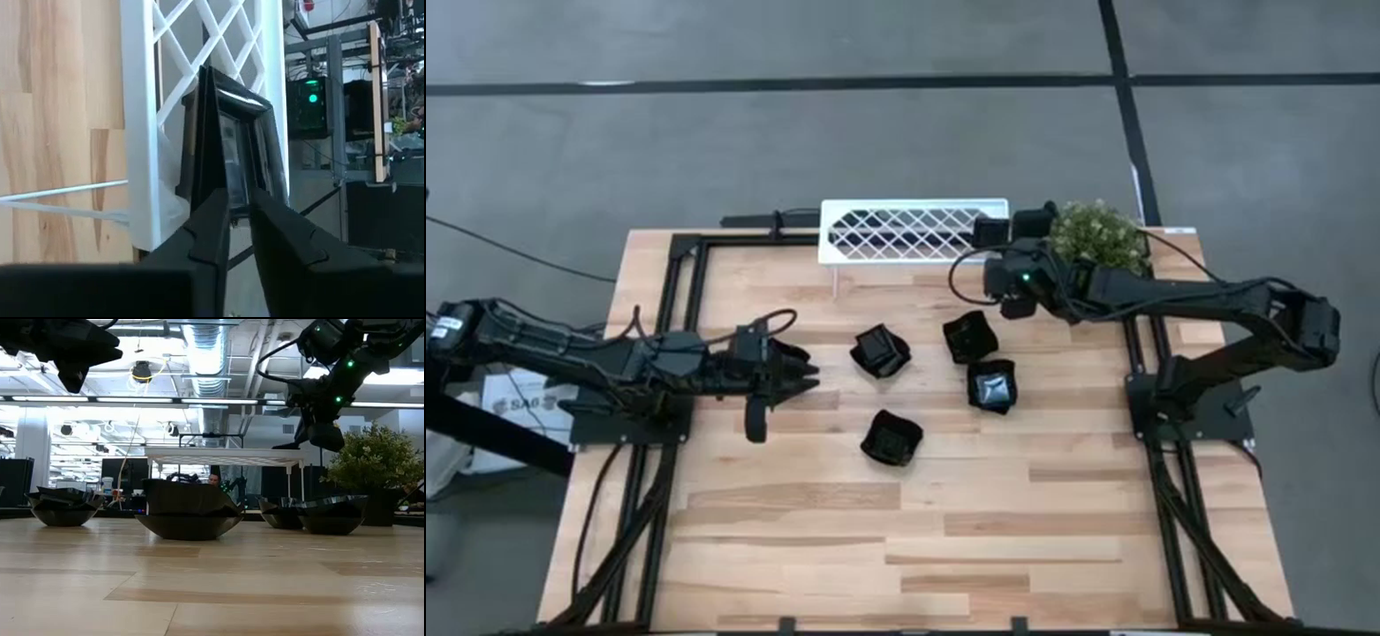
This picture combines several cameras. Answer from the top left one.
Query: Give me the fingertip distance to the small glossy black squarish dish @ column 227, row 151. A rough figure will do. Reply in plain English.
Result: From the end effector fingertips to the small glossy black squarish dish @ column 227, row 151 it is 1in.
